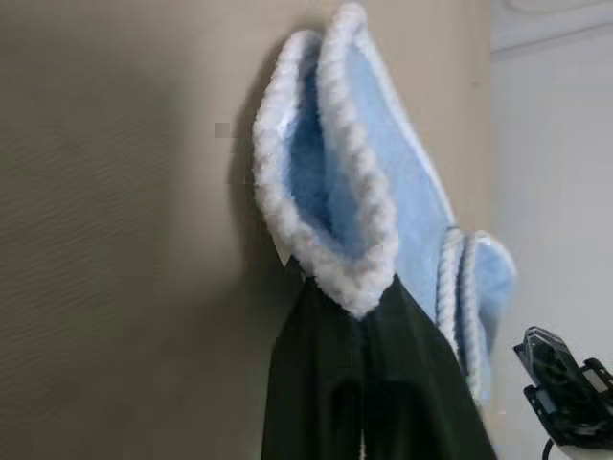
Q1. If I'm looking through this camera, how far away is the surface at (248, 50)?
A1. 89 millimeters.

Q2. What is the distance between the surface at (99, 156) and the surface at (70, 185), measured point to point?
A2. 7 millimeters.

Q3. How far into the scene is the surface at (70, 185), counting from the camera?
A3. 60 millimeters.

